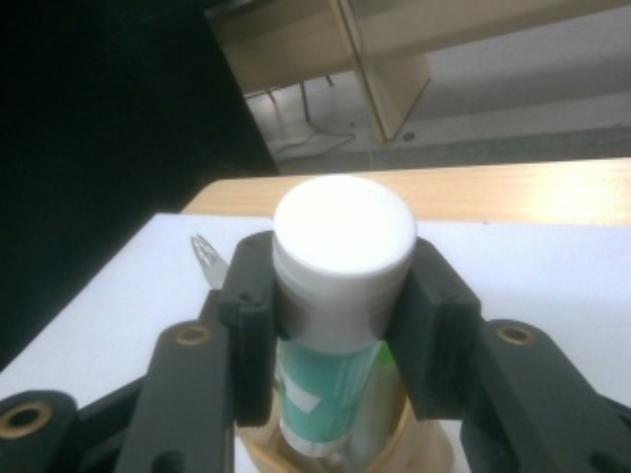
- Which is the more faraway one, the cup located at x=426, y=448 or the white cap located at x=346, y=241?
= cup
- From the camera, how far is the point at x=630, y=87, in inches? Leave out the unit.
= 61.7
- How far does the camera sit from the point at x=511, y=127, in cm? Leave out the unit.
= 165.2
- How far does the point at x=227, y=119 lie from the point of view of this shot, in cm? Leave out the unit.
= 131.0
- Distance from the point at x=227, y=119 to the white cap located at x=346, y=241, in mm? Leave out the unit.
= 1311
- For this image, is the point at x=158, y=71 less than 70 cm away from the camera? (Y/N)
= N
